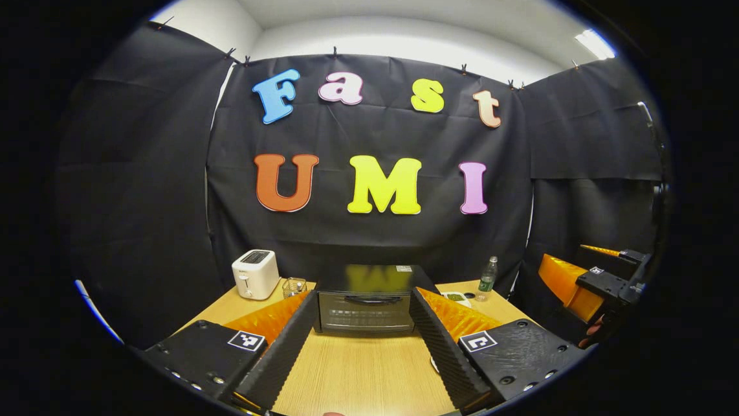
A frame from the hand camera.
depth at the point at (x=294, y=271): 85.1 cm.
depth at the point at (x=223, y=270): 79.2 cm.
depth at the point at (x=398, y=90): 87.1 cm.
